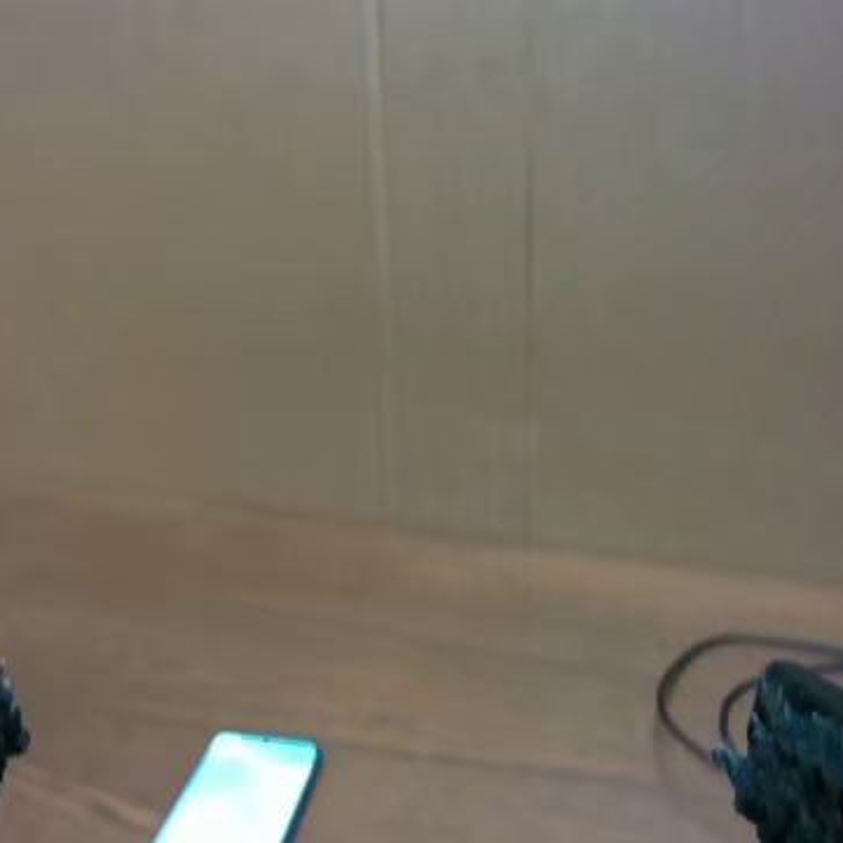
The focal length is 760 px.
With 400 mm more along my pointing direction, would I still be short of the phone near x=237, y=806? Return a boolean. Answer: False
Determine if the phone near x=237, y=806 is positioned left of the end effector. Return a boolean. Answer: True
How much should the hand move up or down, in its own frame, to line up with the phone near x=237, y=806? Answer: 323 mm down
